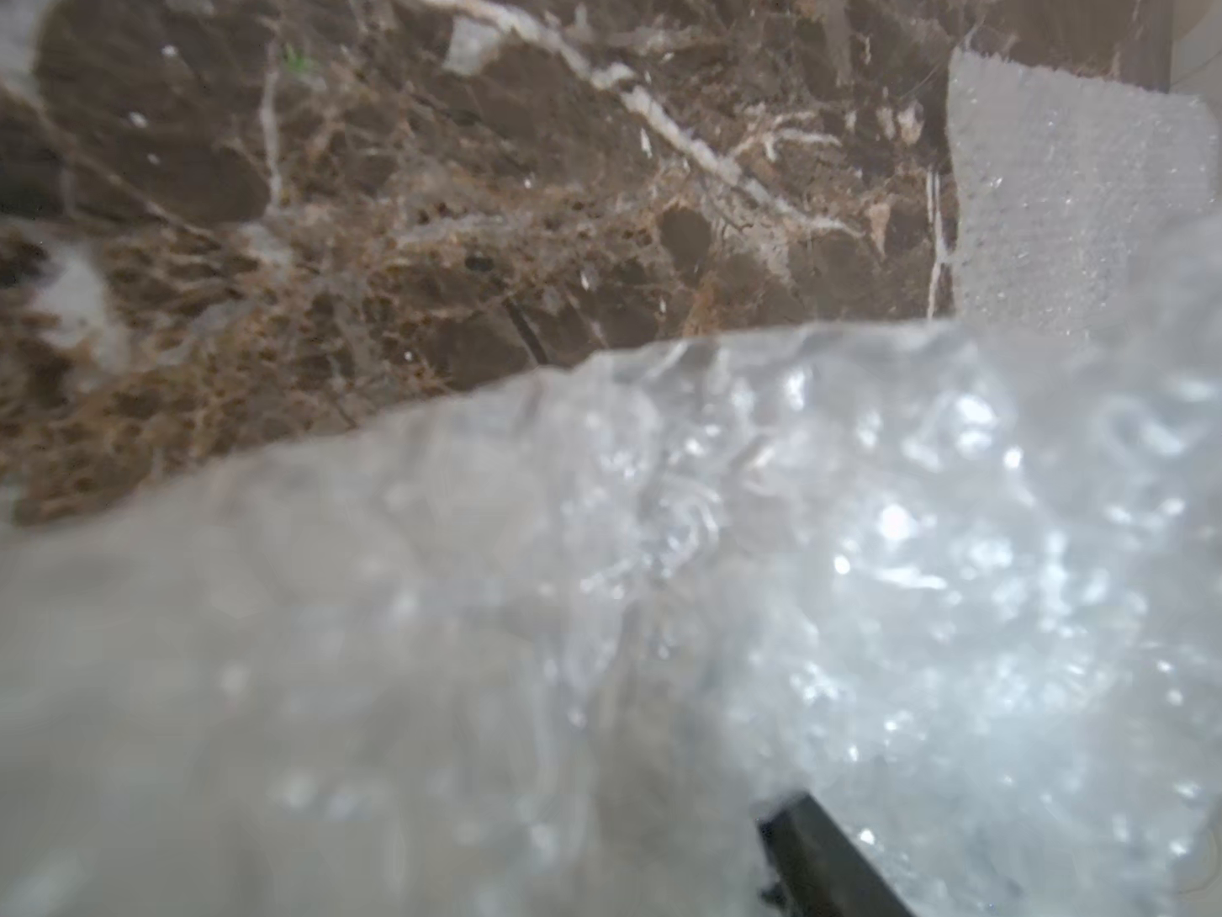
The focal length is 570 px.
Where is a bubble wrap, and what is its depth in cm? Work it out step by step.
Position in the image: (1084, 161)
Opposite edges: (1041, 334), (1092, 79)
Size in the image = sqrt((1092 - 1041)^2 + (334 - 79)^2) = 260 px
Physical size: about 10.9 cm
Distance from the camera = focal length * physical size / size in the image = 570 * 10.9 / 260 = 23.9 cm
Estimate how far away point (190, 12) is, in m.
0.08
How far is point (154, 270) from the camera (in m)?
0.08
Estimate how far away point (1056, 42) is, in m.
0.24
